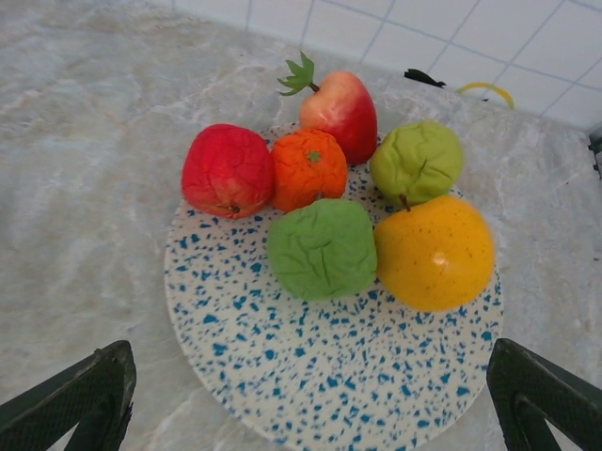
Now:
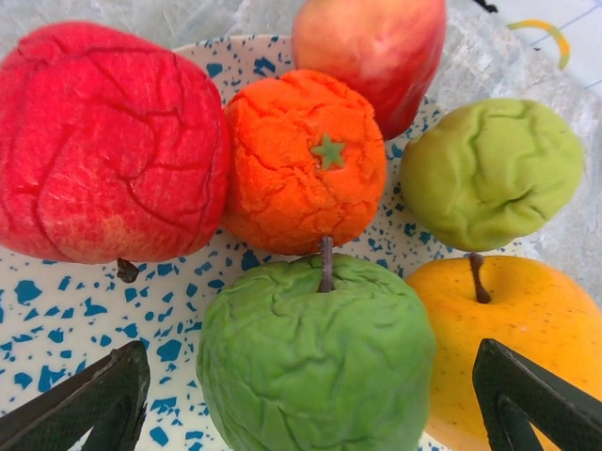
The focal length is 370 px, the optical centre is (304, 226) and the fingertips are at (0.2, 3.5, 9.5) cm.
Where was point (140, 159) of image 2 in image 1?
[238, 160]
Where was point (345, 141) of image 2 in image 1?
[320, 150]
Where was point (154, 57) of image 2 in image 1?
[240, 129]
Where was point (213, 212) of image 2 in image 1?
[267, 184]
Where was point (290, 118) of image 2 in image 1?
[294, 145]
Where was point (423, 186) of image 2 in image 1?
[379, 174]
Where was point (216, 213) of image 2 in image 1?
[268, 185]
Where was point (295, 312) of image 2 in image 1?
[299, 211]
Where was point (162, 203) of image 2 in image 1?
[246, 176]
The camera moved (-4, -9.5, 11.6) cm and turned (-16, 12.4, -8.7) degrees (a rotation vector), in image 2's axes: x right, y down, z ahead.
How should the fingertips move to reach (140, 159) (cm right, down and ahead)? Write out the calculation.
In image 1: (238, 160)
Lens distortion: small
Corrected for the turn = (238, 160) rotated by (16, -12.4, 8.7) degrees = (160, 18)
Disparity in y = 18 - 159 = -141 px
Pixels from centre = 18 - 226 = -208 px
Depth = (focal length * move down - pixels from centre * move ahead) / disparity = (370 * (-9.5) - (-208) * 11.6) / (-141) = (-3515 - (-2412.8)) / (-141) = -1102.2 / (-141) = 7.8 cm
Right of the camera = (x - centre x) * depth / focal length = (140 - 304) * 7.8 / 370 = -3.5 cm
Down from the camera = (y - centre y) * depth / focal length = (159 - 226) * 7.8 / 370 = -1.4 cm
Offset = (right, down, depth) - fingertips = (-3.5, -1.4, 7.8) - (0.2, 3.5, 9.5) = (-3.7, -4.9, -1.7) cm
If I closed now, would that point be between the fingertips? no
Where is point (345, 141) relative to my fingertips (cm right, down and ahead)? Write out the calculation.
In image 1: (320, 150)
Lens distortion: small
Corrected for the turn = (320, 150) rotated by (16, -12.4, 8.7) degrees = (258, 28)
Disparity in y = 28 - 141 = -113 px
Pixels from centre = 28 - 226 = -198 px
Depth = (focal length * move down - pixels from centre * move ahead) / disparity = (370 * (-9.5) - (-198) * 11.6) / (-113) = (-3515 - (-2296.8)) / (-113) = -1218.2 / (-113) = 10.8 cm
Right of the camera = (x - centre x) * depth / focal length = (345 - 304) * 10.8 / 370 = 1.2 cm
Down from the camera = (y - centre y) * depth / focal length = (141 - 226) * 10.8 / 370 = -2.5 cm
Offset = (right, down, depth) - fingertips = (1.2, -2.5, 10.8) - (0.2, 3.5, 9.5) = (1.0, -6.0, 1.3) cm
If I closed now, would that point be between the fingertips? no
